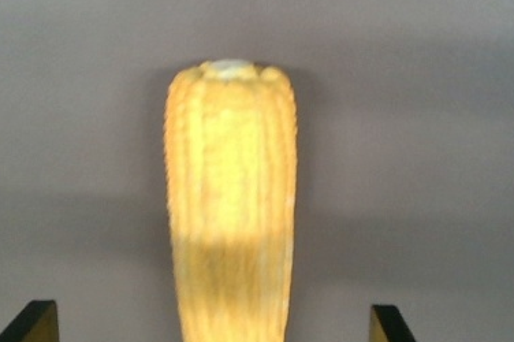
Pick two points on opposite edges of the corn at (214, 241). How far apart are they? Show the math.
Physical size ≈ 4.8 cm
Opposite edges: (171, 241), (291, 241)
Apparent size = 291 - 171 = 120 px
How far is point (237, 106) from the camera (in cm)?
18.7
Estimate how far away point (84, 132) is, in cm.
23.3
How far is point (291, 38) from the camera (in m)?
0.22
